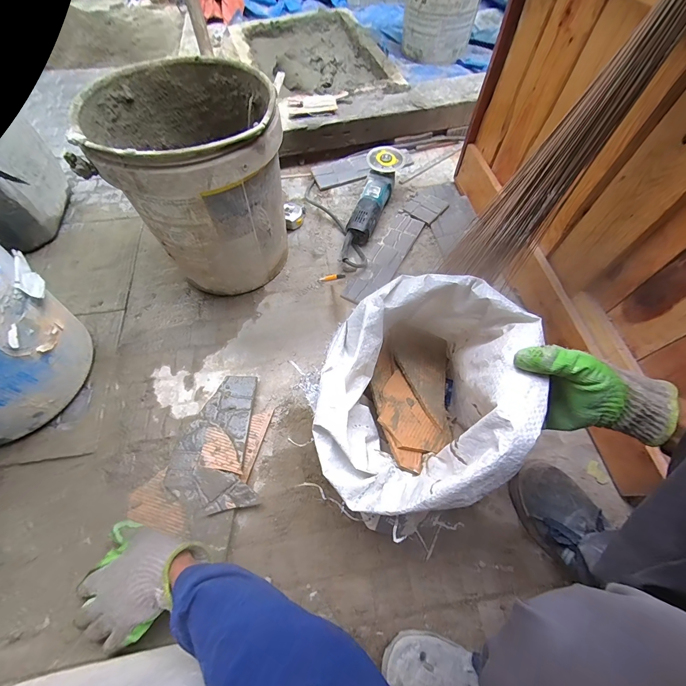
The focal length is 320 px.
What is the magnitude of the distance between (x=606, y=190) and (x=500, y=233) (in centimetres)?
17.9

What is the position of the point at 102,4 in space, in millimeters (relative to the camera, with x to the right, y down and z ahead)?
(-1156, -1631, 1556)

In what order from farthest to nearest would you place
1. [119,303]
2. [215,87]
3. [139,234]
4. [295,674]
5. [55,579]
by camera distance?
[139,234], [119,303], [215,87], [55,579], [295,674]

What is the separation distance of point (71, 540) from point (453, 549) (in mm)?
585

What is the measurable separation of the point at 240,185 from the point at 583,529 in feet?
2.331

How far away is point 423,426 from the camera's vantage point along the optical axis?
470mm

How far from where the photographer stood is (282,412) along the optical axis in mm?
590

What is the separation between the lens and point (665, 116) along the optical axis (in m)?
0.411

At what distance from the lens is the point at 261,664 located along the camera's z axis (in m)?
0.228

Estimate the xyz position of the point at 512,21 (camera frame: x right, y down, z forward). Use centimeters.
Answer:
(33.1, -62.5, 62.9)

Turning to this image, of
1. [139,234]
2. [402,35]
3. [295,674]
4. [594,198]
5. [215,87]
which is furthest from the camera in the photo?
[402,35]

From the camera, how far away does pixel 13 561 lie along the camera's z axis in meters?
0.478

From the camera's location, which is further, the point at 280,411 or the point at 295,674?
the point at 280,411

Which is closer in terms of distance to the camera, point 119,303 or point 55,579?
point 55,579

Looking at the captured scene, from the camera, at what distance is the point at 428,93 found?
3.051ft

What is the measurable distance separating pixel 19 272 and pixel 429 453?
2.126ft

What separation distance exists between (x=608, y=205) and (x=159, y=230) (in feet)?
2.423

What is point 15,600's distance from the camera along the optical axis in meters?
0.456

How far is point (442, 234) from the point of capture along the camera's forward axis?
80.7 cm

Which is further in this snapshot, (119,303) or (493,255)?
(119,303)

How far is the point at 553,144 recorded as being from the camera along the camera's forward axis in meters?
0.438

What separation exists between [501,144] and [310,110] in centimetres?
49.8

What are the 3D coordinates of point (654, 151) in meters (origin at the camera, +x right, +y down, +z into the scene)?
(0.411, -0.252, 0.426)
